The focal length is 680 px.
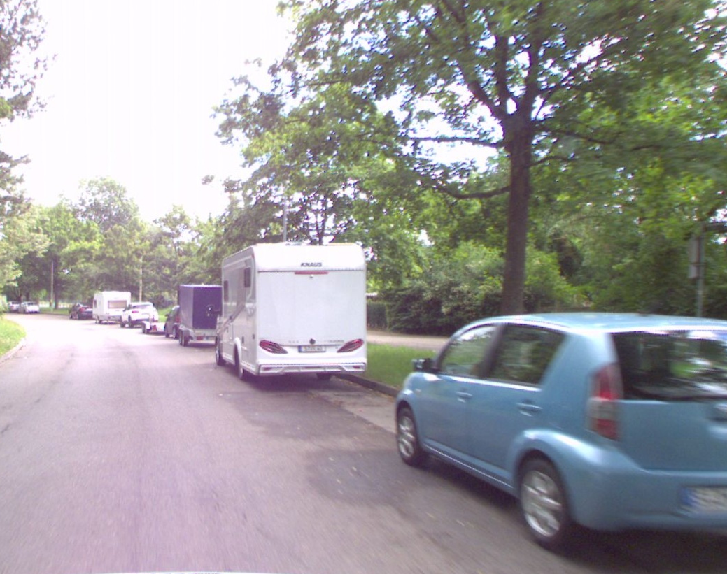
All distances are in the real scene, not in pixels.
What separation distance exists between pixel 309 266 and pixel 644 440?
902cm

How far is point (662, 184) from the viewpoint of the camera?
59.7 ft

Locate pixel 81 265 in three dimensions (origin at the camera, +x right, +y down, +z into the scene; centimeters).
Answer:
(-2691, -222, 6098)

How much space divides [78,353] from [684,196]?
58.0 feet

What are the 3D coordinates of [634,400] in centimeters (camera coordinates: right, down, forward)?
(152, 69, 469)

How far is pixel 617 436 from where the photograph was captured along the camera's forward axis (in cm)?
462

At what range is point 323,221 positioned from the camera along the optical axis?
2649cm

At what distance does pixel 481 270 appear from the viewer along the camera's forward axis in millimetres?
32667

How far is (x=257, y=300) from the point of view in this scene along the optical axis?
506 inches

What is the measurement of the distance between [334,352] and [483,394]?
767cm

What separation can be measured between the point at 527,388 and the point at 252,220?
2015cm

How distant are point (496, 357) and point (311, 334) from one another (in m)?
6.67

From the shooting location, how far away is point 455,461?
245 inches

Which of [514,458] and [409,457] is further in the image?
[409,457]

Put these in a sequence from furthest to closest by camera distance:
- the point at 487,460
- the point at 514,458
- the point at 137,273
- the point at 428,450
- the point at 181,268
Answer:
1. the point at 137,273
2. the point at 181,268
3. the point at 428,450
4. the point at 487,460
5. the point at 514,458

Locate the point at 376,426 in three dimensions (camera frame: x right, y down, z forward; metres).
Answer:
(0.08, 1.81, 9.26)

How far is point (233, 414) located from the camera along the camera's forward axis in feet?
31.7

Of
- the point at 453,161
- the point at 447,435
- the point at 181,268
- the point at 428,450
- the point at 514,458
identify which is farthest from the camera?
the point at 181,268

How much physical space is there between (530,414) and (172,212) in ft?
136

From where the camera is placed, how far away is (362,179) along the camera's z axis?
24.7 m

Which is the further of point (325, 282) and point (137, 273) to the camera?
point (137, 273)

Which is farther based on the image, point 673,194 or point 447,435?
point 673,194

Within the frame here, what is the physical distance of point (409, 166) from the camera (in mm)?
20516
